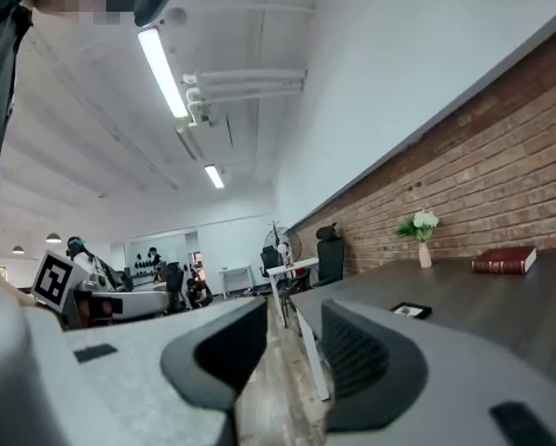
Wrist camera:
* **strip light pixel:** (161, 72)
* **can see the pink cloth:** No
